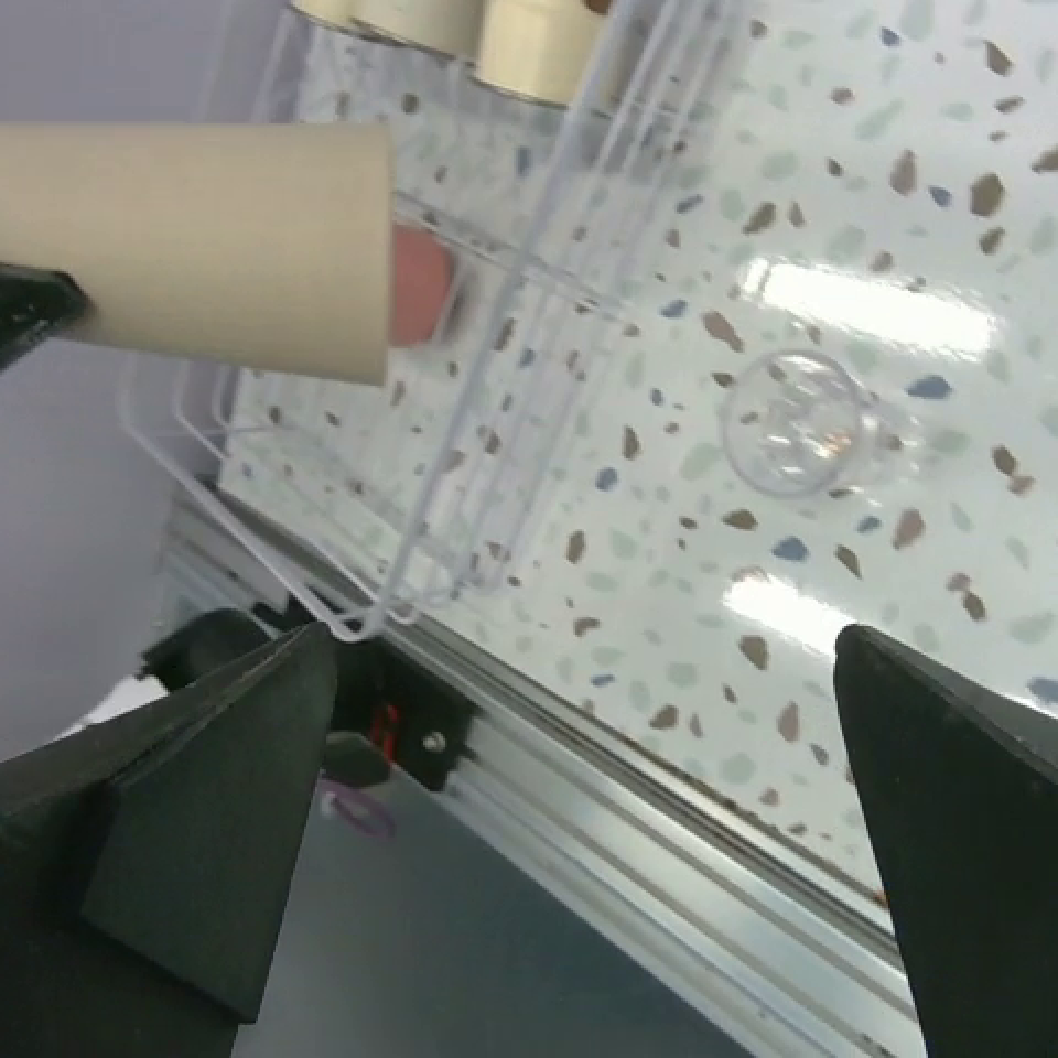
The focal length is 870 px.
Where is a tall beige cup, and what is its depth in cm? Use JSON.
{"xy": [177, 243], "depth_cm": 25.0}
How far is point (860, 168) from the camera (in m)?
0.422
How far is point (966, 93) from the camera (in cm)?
39.4
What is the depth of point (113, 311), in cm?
25.7
